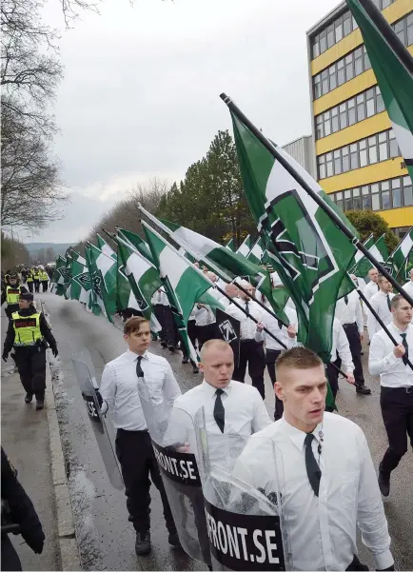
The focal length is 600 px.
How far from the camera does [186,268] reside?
282 inches

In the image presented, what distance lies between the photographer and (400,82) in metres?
3.20

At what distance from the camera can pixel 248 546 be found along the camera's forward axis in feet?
7.78

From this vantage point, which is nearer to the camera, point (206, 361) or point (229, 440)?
point (229, 440)

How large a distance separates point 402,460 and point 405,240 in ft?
25.4

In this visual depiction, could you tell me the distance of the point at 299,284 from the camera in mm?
4746

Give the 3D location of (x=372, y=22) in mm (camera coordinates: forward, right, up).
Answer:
(3160, 872, 1384)

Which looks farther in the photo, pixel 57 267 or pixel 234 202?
pixel 234 202

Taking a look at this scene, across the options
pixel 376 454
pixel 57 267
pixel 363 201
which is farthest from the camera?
pixel 363 201

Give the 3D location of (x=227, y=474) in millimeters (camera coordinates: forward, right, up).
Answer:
(2588, 92, -810)

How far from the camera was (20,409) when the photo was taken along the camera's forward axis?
33.2ft

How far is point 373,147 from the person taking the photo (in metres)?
40.9

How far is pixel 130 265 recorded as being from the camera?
1012cm

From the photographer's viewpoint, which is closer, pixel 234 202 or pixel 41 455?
pixel 41 455

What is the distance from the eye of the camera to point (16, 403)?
1059cm

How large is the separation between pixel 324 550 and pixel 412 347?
10.8 ft

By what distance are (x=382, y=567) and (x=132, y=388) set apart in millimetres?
2752

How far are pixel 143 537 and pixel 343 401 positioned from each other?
16.5 ft

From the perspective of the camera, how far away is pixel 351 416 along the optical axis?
845cm

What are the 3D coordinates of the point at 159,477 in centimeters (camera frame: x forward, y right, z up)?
(510, -40, -162)

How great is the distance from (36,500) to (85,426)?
2920mm

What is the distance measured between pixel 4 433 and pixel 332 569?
6949 millimetres

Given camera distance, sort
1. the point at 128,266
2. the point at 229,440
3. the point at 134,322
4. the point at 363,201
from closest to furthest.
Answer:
the point at 229,440, the point at 134,322, the point at 128,266, the point at 363,201
